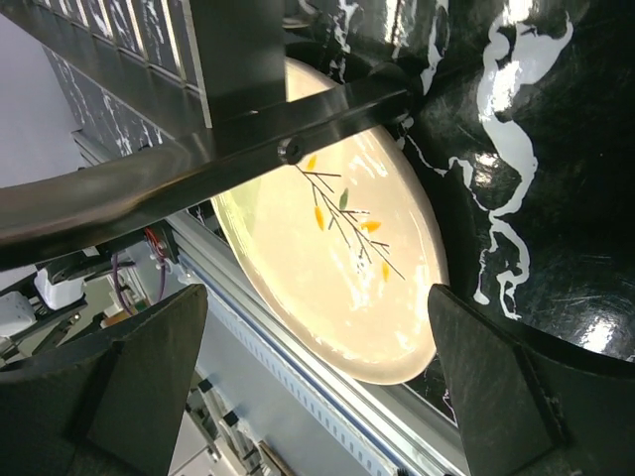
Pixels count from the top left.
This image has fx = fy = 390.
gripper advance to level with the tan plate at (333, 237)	6.2 centimeters
